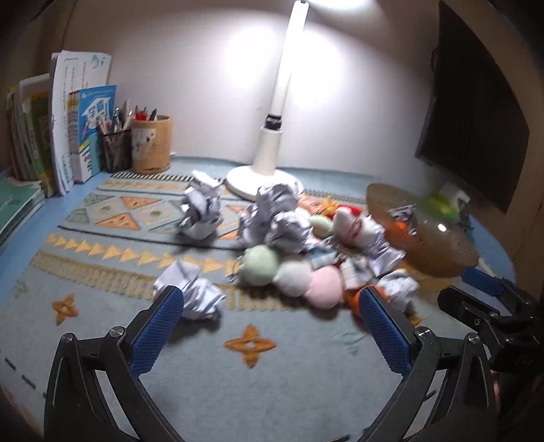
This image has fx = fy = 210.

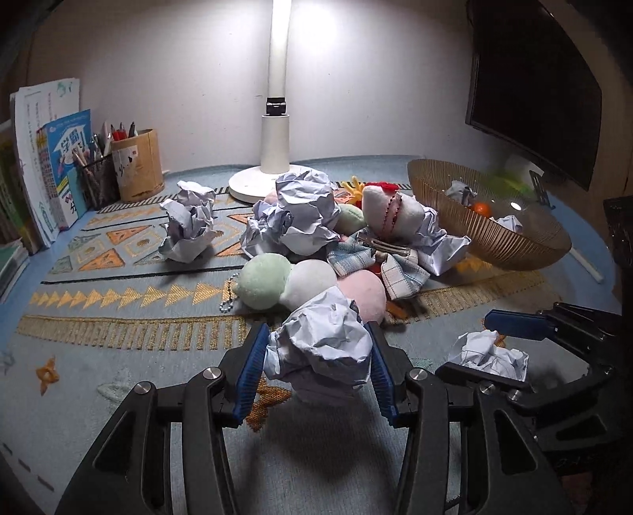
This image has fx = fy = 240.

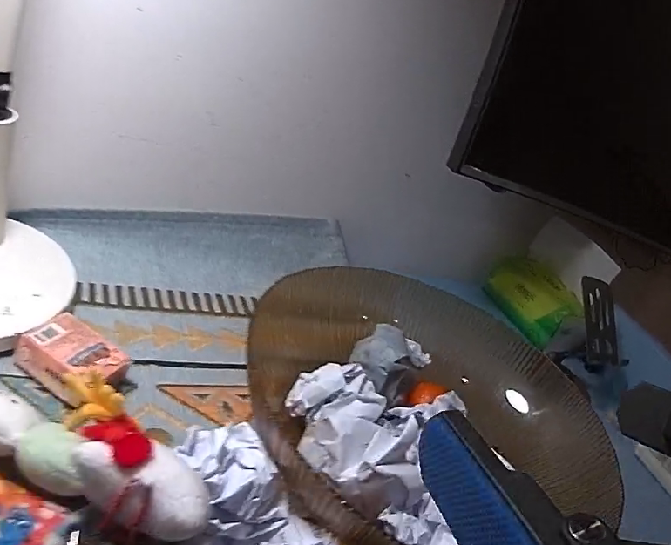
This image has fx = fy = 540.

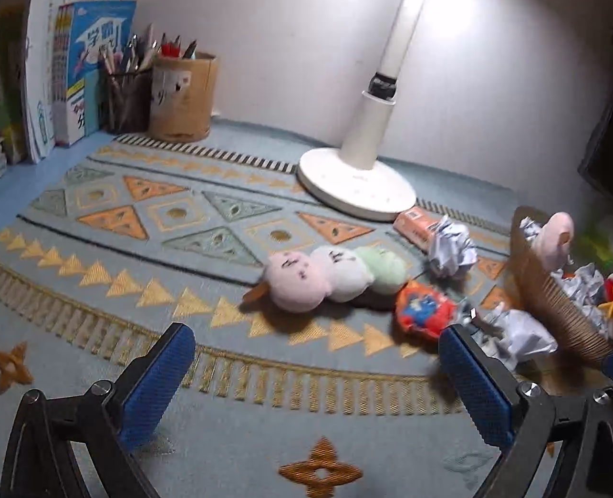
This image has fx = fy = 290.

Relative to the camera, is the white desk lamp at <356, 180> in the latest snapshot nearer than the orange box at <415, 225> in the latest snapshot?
no

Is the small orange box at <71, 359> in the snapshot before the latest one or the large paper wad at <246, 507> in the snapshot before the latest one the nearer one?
the large paper wad

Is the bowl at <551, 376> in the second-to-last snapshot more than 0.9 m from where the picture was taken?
no

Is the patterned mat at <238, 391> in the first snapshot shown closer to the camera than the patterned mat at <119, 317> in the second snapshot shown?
yes

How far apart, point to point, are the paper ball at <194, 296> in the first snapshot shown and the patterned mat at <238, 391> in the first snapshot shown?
0.087 m

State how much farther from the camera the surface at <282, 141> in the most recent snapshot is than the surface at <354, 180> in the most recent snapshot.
0.080 m

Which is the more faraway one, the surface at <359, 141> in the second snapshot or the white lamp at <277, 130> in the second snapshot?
the surface at <359, 141> in the second snapshot

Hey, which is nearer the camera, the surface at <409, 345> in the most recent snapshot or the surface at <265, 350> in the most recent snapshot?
the surface at <265, 350> in the most recent snapshot

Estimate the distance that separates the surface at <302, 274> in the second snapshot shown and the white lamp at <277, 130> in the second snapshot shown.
0.282 m

